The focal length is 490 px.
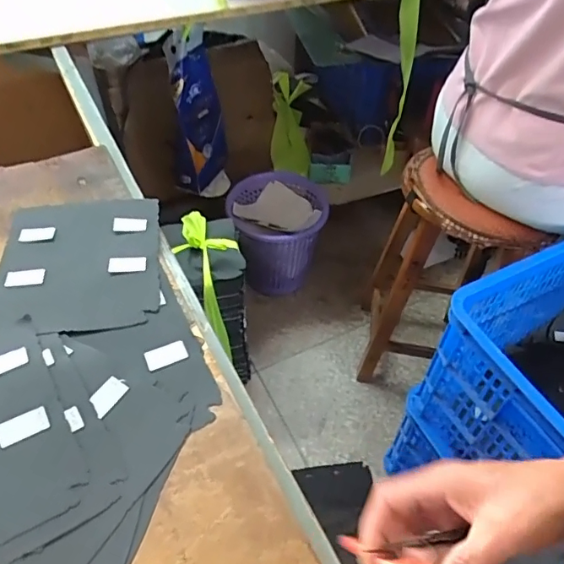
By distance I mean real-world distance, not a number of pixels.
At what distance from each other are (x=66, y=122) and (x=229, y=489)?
996 mm

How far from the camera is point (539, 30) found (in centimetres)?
64.9

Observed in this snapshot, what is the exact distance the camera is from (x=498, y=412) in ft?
2.294

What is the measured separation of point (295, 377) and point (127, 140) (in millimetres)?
878

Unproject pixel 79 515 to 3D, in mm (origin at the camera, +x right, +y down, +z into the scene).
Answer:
(-149, 172, 361)

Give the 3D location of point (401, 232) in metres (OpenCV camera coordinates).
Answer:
(0.289, -0.119, 1.185)

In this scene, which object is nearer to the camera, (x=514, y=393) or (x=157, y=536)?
(x=157, y=536)

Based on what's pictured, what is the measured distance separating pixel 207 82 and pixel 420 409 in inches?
42.36

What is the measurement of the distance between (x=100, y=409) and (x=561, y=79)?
0.693 meters

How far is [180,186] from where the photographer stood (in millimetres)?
1507

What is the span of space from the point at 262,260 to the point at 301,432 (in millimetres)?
483

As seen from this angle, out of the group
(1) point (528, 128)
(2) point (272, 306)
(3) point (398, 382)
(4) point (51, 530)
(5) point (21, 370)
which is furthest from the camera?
(2) point (272, 306)

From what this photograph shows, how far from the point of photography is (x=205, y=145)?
1.458 m

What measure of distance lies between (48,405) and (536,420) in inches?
22.65

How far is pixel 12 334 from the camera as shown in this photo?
463mm

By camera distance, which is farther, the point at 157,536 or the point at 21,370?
the point at 21,370

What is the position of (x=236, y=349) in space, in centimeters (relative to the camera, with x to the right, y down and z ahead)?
(-11.2, 16.6, 121.4)

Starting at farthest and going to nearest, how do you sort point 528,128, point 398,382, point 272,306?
1. point 272,306
2. point 398,382
3. point 528,128

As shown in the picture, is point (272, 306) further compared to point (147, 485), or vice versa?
point (272, 306)

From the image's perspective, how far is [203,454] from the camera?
39.9cm

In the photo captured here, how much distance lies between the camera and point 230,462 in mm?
395

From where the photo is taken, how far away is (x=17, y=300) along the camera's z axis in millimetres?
496

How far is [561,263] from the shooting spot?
2.618 feet
